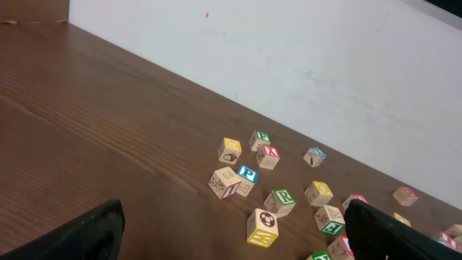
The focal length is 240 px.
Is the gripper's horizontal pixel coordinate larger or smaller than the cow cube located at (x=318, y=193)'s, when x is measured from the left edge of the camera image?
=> smaller
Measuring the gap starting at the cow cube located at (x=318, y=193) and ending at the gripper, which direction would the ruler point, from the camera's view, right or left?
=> left
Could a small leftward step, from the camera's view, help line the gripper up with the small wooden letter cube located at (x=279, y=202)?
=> no
